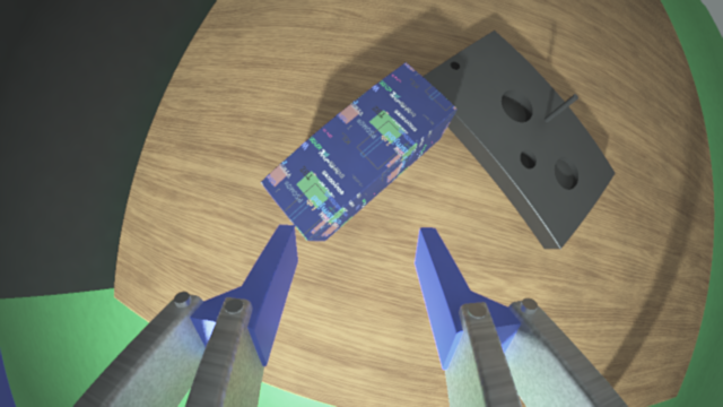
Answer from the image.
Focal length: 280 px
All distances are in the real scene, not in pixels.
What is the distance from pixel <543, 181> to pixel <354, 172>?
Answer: Approximately 0.182 m
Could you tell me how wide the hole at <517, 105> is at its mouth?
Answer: Approximately 0.037 m
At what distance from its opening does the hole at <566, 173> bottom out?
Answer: Approximately 0.009 m
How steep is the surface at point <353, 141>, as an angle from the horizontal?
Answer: Approximately 0 degrees
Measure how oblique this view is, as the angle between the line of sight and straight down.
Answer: Approximately 8 degrees
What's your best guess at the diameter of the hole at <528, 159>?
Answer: Approximately 0.019 m
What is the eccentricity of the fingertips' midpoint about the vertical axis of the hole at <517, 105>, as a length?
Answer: Approximately 0.200 m
